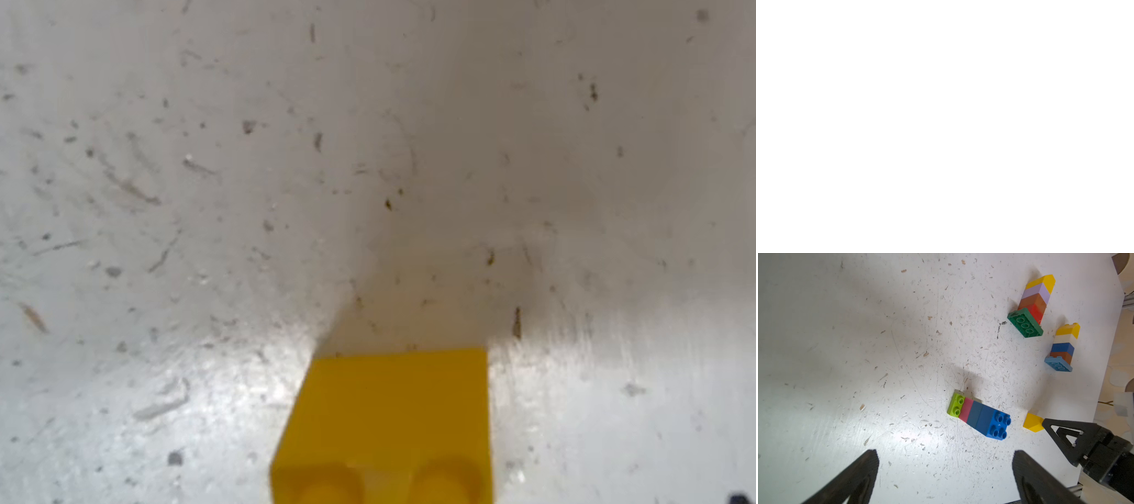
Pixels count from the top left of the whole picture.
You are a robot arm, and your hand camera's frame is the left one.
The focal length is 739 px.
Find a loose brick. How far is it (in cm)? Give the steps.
Pixel: (383, 461)
Endpoints: (270, 467), (490, 456)
Apparent size = sqrt((490 - 270)^2 + (467 - 456)^2) = 220 px
Real size: about 3.2 cm
Distance = focal length * real size / apparent size = 739 * 3.2 / 220 = 10.7 cm
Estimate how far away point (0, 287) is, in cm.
12.8
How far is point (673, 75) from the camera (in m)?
0.13
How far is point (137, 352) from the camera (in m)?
0.13
